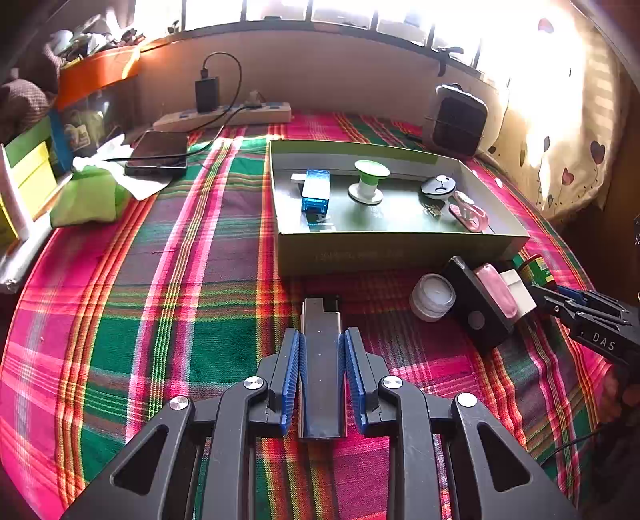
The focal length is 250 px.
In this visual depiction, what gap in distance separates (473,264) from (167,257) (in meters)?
0.249

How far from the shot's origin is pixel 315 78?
0.410 meters

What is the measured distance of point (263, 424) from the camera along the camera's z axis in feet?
0.207

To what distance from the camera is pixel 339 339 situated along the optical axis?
0.118 m

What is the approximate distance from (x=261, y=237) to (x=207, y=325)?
0.077 metres

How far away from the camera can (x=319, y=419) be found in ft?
0.309

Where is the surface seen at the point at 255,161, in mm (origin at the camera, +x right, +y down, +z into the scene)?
(-72, -125, 253)

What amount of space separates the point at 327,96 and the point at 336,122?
11.2 centimetres

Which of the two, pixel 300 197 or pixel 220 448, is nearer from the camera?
pixel 220 448

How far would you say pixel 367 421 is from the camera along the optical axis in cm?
6.4

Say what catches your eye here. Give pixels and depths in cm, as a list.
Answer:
- small white jar [432, 298]: 13.7 cm
- dark grey lighter [322, 360]: 11.1 cm
- blue stick [315, 190]: 19.4 cm
- green-topped spool [368, 182]: 20.9 cm
- open green box [400, 251]: 15.5 cm
- phone [158, 150]: 23.2 cm

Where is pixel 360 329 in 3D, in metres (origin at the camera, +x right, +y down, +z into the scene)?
(0.024, 0.033, 0.138)

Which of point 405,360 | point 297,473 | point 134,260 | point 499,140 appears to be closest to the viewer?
point 297,473

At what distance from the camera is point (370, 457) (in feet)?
0.303

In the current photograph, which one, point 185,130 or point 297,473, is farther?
point 185,130

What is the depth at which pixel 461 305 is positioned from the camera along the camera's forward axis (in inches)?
5.60

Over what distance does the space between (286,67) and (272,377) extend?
561 millimetres

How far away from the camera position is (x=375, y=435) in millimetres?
65
